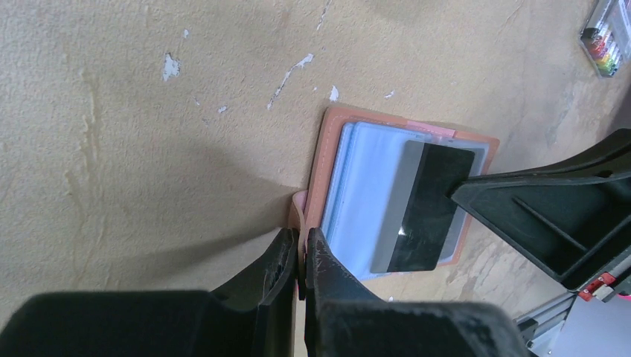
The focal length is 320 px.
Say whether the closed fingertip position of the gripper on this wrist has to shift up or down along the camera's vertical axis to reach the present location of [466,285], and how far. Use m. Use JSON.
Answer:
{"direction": "down", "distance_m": 0.078}

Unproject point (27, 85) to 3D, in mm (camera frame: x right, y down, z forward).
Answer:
(-83, -27, 90)

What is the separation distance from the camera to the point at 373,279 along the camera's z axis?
0.715ft

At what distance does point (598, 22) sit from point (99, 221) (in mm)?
376

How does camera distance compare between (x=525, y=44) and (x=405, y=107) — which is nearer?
(x=405, y=107)

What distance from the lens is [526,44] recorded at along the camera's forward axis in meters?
0.23

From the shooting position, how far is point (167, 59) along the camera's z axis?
107 millimetres

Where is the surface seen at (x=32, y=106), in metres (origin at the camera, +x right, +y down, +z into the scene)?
(-0.084, -0.022, 0.092)

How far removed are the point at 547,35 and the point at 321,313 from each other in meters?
0.30

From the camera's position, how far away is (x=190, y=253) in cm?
13.5

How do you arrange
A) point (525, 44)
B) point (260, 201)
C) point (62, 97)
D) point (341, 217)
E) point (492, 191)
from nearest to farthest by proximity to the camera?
1. point (62, 97)
2. point (260, 201)
3. point (341, 217)
4. point (492, 191)
5. point (525, 44)

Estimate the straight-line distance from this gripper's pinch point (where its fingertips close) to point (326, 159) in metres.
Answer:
0.04

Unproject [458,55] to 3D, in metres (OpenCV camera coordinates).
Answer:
(0.083, -0.076, 0.191)

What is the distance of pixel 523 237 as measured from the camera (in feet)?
0.64

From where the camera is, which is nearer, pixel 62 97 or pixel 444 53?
pixel 62 97

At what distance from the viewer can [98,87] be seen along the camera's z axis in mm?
99

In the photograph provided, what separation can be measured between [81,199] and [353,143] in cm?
11.3

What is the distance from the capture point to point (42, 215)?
0.10m

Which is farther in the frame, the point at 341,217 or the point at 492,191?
the point at 492,191

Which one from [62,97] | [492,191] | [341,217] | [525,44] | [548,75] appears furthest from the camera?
[548,75]

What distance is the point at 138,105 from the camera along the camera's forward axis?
10.7cm

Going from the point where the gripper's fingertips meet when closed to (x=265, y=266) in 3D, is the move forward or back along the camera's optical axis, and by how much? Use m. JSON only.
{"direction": "back", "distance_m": 0.054}

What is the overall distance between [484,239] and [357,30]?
242mm

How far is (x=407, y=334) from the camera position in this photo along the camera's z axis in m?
0.03

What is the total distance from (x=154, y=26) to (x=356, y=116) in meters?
0.09

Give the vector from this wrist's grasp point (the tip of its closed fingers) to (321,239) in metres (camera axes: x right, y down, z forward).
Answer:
(0.008, -0.003, -0.023)

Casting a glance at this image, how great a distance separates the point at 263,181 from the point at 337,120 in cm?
4.5
